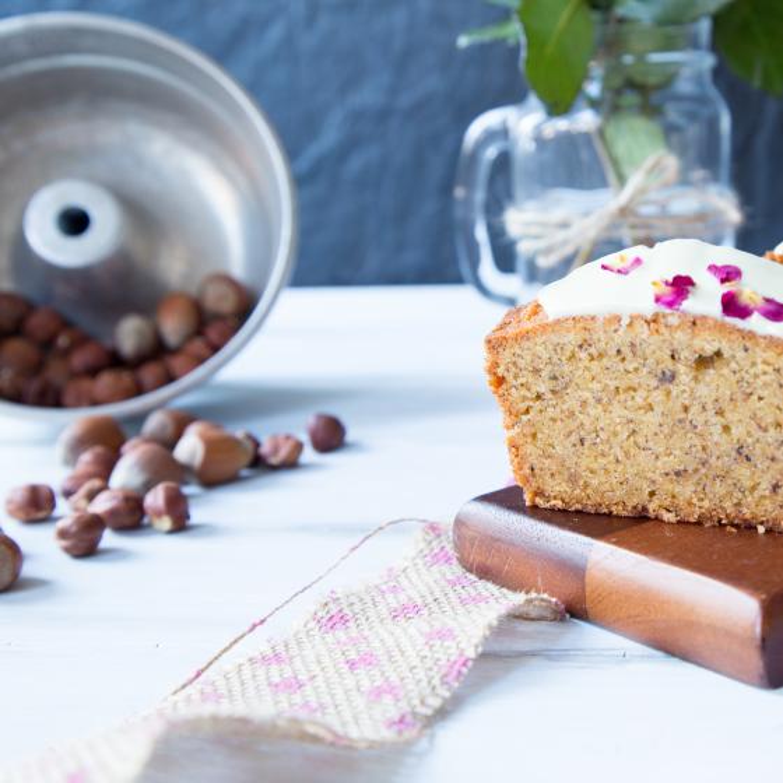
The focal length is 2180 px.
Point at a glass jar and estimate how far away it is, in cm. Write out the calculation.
Pixel: (603, 162)
Opposite edges: (460, 260), (712, 84)
Size in pixels = sqrt((712 - 460)**2 + (260 - 84)**2) = 307 px
Actual size ~ 11.3 cm
Depth = focal length * actual size / size in pixels = 2180 * 11.3 / 307 = 80.2 cm
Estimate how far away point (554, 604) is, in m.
0.569
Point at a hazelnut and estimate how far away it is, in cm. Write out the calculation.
Pixel: (211, 455)
Opposite edges: (175, 445), (248, 464)
Size in pixels = sqrt((248 - 175)**2 + (464 - 445)**2) = 75 px
Actual size ~ 2.4 cm
Depth = focal length * actual size / size in pixels = 2180 * 2.4 / 75 = 69.8 cm
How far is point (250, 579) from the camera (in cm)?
60.7
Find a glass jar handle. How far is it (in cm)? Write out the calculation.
Pixel: (476, 202)
Opposite edges: (481, 115), (484, 295)
Size in pixels = sqrt((484 - 481)**2 + (295 - 115)**2) = 180 px
Actual size ~ 7.0 cm
Depth = focal length * actual size / size in pixels = 2180 * 7.0 / 180 = 84.8 cm
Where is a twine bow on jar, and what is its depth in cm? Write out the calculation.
Pixel: (625, 216)
Opposite edges: (513, 238), (734, 196)
Size in pixels = sqrt((734 - 513)**2 + (238 - 196)**2) = 225 px
Actual size ~ 8.2 cm
Depth = focal length * actual size / size in pixels = 2180 * 8.2 / 225 = 79.4 cm
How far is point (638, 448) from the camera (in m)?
0.582
